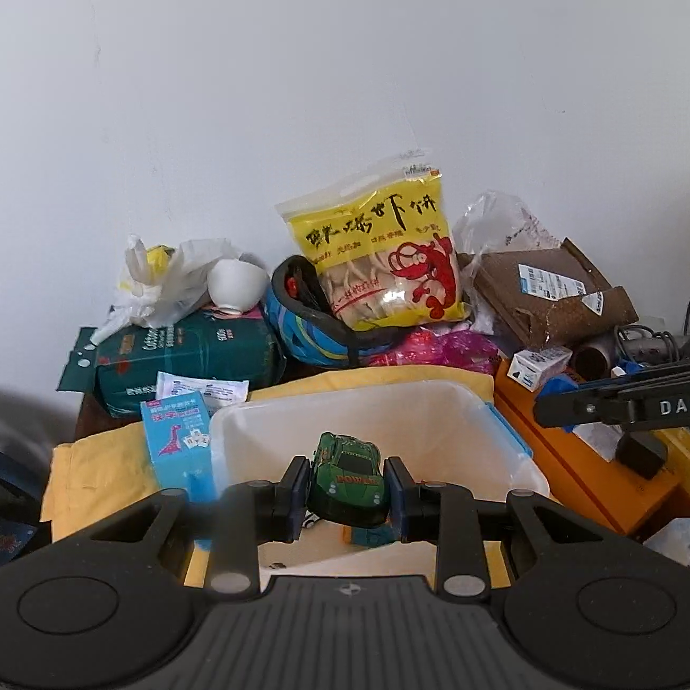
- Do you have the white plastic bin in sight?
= yes
